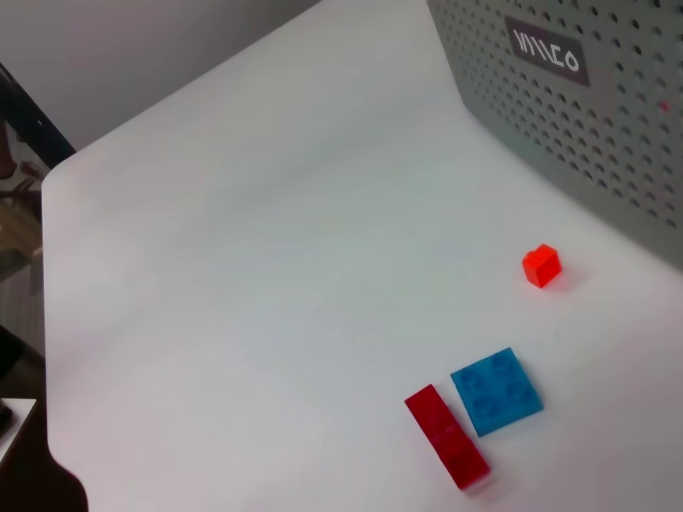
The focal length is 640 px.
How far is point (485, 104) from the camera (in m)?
0.394
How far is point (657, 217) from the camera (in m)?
0.290
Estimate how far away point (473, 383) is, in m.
0.301
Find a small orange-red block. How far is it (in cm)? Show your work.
Pixel: (542, 265)
Edge pixels: (527, 277), (557, 252)
Size in pixels = sqrt((557 - 527)^2 + (277 - 252)^2) = 39 px
Actual size: about 2.0 cm
Distance = focal length * actual size / size in pixels = 640 * 2.0 / 39 = 32.8 cm
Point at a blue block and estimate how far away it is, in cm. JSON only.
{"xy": [495, 390], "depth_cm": 29.5}
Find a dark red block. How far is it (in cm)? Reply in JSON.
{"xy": [447, 436], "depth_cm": 28.9}
